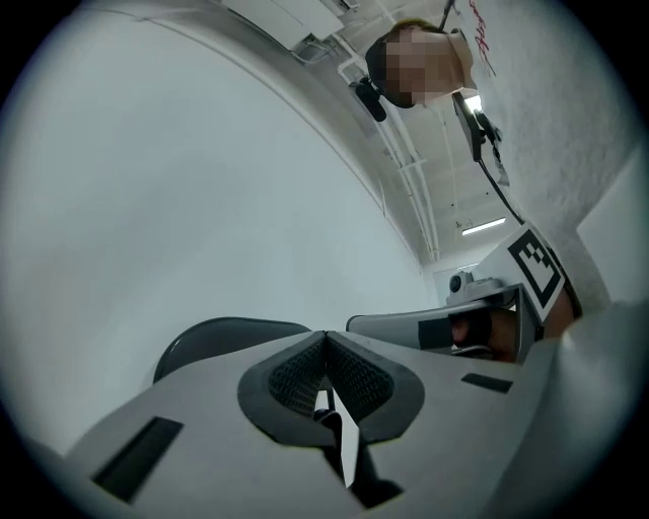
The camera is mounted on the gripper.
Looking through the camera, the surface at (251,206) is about 39 centimetres away.
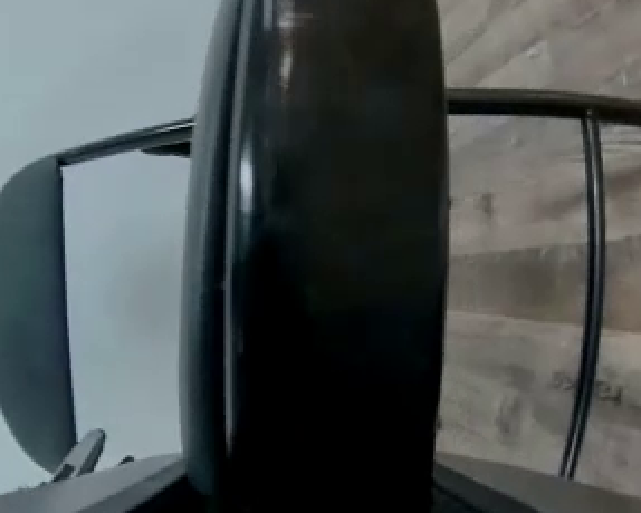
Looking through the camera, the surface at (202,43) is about 64 centimetres away.
